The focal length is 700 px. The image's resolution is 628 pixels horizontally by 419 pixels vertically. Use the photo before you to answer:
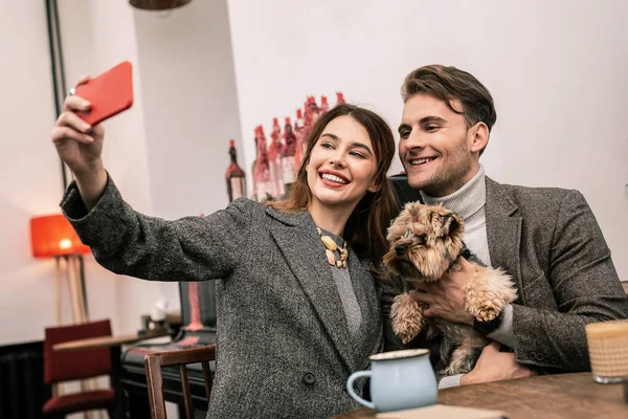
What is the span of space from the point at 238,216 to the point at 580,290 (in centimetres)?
95

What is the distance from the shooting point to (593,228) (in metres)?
2.01

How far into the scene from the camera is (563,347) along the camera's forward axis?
179 cm

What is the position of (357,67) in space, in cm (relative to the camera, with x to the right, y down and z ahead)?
(22, -70, 349)

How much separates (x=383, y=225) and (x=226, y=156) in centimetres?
430

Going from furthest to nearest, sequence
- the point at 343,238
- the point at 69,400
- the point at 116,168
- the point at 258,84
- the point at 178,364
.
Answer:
1. the point at 116,168
2. the point at 69,400
3. the point at 258,84
4. the point at 343,238
5. the point at 178,364

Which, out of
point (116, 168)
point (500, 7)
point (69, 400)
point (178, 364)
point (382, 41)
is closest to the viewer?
point (178, 364)

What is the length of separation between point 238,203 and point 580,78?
1500 millimetres

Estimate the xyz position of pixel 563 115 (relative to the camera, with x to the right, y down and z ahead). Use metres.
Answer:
(0.96, -0.36, 2.71)

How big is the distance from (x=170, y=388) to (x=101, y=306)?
3.80 meters

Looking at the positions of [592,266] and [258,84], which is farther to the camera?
[258,84]

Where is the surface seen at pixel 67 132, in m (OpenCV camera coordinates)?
(-0.43, -0.14, 1.24)

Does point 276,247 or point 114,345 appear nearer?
point 276,247

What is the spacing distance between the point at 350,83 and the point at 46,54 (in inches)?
193

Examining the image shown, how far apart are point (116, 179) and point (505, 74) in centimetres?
474

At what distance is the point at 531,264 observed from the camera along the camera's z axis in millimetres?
2051

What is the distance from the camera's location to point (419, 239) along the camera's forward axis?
209cm

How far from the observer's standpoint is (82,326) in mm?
5906

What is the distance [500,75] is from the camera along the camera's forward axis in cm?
278

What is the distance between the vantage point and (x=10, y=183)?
6.89 meters

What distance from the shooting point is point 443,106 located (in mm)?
2268

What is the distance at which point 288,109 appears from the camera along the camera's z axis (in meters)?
3.99

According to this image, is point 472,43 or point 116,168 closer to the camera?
point 472,43
